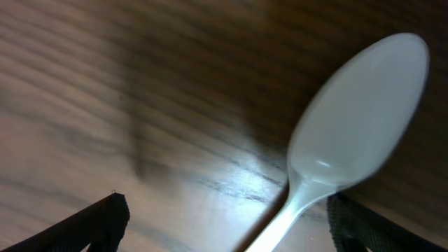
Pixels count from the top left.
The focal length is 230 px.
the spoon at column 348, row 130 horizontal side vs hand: Right.
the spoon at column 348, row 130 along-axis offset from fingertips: 0.5 cm.
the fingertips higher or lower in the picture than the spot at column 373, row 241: Higher.
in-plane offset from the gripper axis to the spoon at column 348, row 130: 4.7 cm to the right, 3.3 cm up.
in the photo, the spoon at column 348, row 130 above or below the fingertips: Above.
